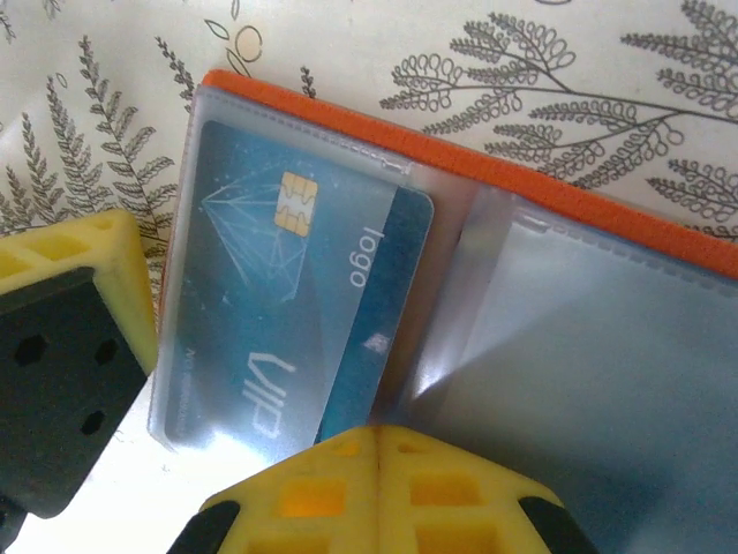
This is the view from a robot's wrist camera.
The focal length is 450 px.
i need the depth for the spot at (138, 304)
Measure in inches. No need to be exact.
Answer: 4 in.
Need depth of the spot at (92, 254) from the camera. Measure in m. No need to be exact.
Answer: 0.09 m.
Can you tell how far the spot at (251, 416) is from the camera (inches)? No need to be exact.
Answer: 4 in.
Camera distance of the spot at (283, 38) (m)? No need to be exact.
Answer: 0.09 m.
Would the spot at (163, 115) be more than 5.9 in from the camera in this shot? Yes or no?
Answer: No.
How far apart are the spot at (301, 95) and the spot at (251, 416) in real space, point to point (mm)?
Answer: 74 mm.
